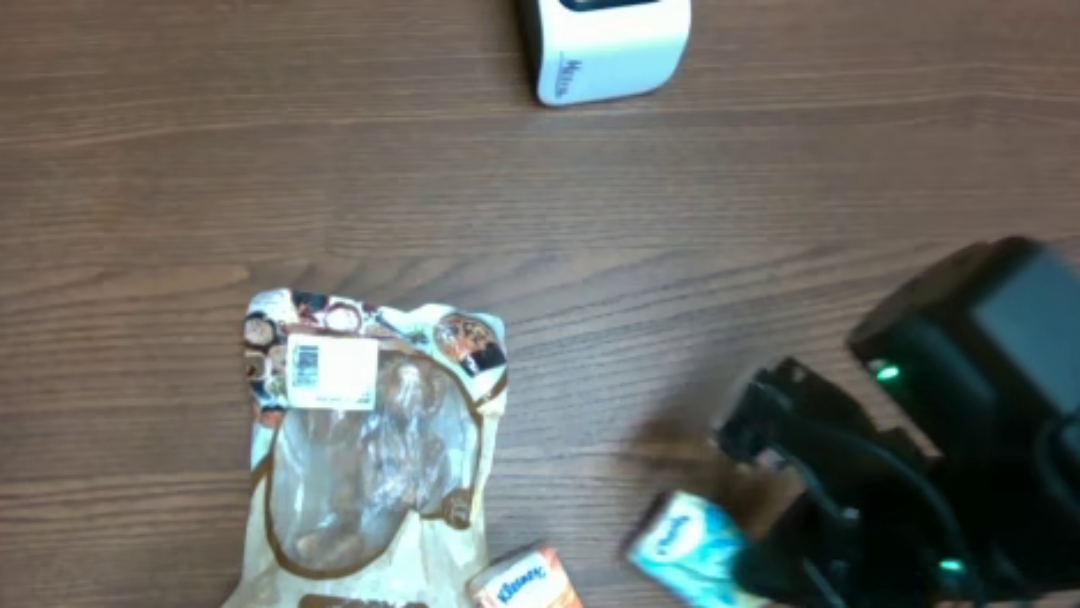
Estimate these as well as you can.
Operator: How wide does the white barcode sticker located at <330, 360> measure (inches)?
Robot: It measures about 1.9 in.
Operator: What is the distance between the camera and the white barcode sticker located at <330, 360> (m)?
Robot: About 0.410 m from the camera.
